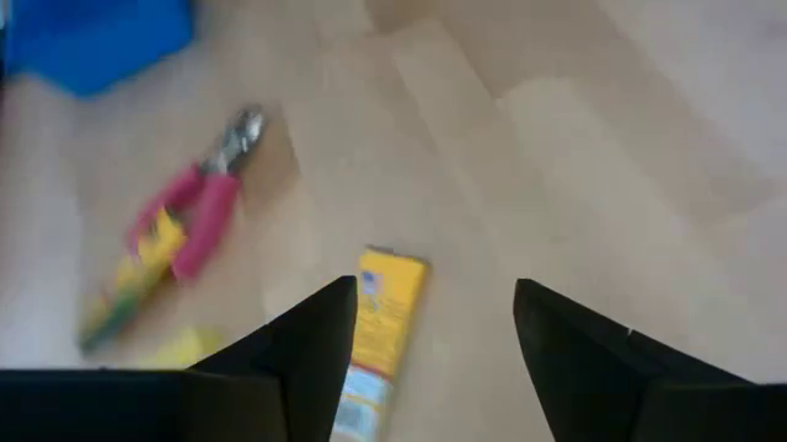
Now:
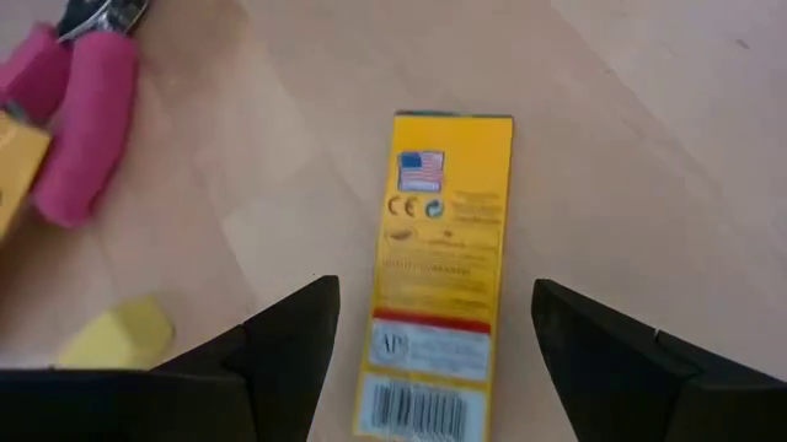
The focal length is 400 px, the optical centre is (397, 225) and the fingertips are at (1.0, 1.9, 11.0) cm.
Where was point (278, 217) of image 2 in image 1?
[294, 294]
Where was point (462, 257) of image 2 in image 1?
[384, 335]
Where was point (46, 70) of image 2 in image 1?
[189, 189]
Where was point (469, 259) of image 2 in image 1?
[387, 337]
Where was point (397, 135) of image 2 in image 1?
[363, 261]
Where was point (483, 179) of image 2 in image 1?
[401, 294]
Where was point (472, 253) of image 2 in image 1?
[389, 334]
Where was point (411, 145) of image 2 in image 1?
[369, 268]
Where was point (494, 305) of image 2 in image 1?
[396, 364]
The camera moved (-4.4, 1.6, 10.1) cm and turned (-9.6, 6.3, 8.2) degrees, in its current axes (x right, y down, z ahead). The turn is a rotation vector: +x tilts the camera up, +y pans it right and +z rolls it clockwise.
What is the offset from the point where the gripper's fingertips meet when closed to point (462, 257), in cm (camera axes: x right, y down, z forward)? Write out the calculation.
Match in image 1: (384, 335)
Lens distortion: small
Corrected for the turn = (384, 335) rotated by (9.6, -6.3, -8.2) degrees = (352, 270)
Shift in x = 352 − 462 = -110 px
Pixels from centre = 352 − 397 = -45 px
Depth = (focal length × move right − pixels from centre × move ahead) / shift = (400 × (-4.4) − (-45) × 10.1) / (-110) = (-1760 − (-454.5)) / (-110) = -1305.5 / (-110) = 11.9 cm
Right of the camera = (x − centre x) × depth / focal length = (462 − 397) × 11.9 / 400 = 1.9 cm
Down from the camera = (y − centre y) × depth / focal length = (257 − 225) × 11.9 / 400 = 1.0 cm
From the fingertips = (right, down, depth) − fingertips = (1.9, 1.0, 11.9) − (1.0, 1.9, 11.0) = (0.9, -0.9, 0.9) cm
If I closed now, would that point be between the fingertips? maybe
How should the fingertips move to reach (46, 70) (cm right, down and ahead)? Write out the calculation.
Match in image 1: (189, 189)
Lens distortion: small
Corrected for the turn = (189, 189) rotated by (9.6, -6.3, -8.2) degrees = (115, 152)
Shift in y = 152 − 70 = 82 px
Pixels from centre = 152 − 225 = -73 px
Depth = (focal length × move down − pixels from centre × move ahead) / shift = (400 × 1.6 − (-73) × 10.1) / 82 = (640 − (-737.3)) / 82 = 1377.3 / 82 = 16.8 cm
Right of the camera ≈ -15.0 cm
Down from the camera ≈ -6.6 cm
From the fingertips = (right, down, depth) − fingertips = (-15.0, -6.6, 16.8) − (1.0, 1.9, 11.0) = (-16.0, -8.5, 5.8) cm
If I closed now, would that point be between the fingertips? no
